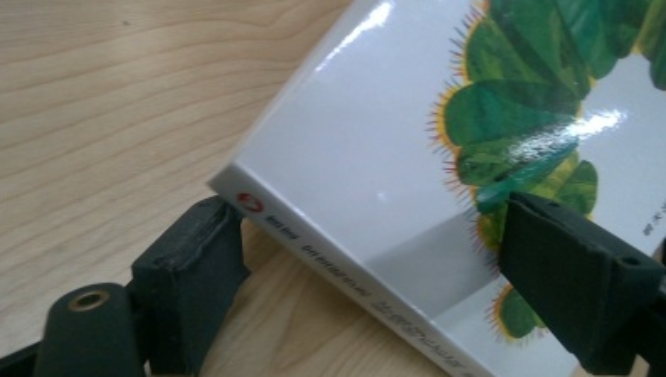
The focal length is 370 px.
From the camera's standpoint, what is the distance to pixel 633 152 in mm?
113

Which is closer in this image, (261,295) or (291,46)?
(261,295)

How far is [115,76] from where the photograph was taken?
136mm

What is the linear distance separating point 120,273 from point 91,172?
0.115 feet

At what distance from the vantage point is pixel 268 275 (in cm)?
12.2

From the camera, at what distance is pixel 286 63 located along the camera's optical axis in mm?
180

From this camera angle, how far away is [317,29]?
0.674 feet

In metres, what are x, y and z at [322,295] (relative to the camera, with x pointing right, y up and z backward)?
(-0.004, -0.037, -0.126)

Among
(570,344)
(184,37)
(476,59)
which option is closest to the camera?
(570,344)

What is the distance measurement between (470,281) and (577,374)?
0.102 metres

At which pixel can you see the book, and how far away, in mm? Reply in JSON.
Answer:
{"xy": [380, 143], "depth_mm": 82}

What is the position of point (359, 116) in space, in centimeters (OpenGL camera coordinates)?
(0.6, 1.6, -8.0)

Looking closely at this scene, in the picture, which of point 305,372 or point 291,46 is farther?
point 291,46

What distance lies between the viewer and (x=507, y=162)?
0.096 meters

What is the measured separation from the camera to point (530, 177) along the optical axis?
0.324 ft

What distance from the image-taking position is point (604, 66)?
10.7cm

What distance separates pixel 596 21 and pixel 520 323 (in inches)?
3.48
